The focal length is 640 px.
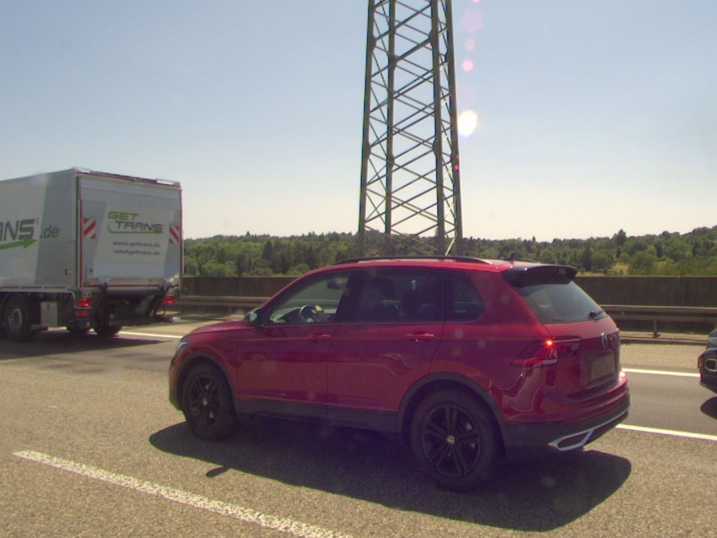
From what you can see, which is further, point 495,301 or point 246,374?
point 246,374

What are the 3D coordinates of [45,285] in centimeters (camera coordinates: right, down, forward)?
(-678, 34, 1510)

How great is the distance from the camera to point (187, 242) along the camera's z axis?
635 inches

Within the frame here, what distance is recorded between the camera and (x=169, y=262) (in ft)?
52.3

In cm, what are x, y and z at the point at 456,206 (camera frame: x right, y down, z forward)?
(789, -479, 5080)

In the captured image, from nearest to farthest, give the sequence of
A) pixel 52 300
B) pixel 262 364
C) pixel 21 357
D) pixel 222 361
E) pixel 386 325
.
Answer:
pixel 386 325
pixel 262 364
pixel 222 361
pixel 21 357
pixel 52 300

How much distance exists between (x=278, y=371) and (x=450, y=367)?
172cm

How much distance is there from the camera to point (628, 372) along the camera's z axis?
16.4 ft

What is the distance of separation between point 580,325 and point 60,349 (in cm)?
1238

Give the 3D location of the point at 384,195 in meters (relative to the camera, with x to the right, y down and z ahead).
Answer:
(2.00, -5.11, 46.95)

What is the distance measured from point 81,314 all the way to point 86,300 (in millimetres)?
314

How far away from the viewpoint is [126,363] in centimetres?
1162

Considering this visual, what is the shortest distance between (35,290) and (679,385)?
536 inches

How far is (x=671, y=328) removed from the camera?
14778 mm

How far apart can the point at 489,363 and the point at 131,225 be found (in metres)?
12.4

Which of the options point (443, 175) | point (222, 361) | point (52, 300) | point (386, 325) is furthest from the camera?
point (443, 175)

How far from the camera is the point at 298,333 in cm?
544

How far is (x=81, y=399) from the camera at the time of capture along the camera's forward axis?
8342mm

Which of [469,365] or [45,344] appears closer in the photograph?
[469,365]

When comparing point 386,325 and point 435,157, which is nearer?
point 386,325

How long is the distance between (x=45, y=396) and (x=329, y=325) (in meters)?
5.10

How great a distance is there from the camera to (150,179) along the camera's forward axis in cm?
1573

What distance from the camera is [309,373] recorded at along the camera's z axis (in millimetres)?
5274
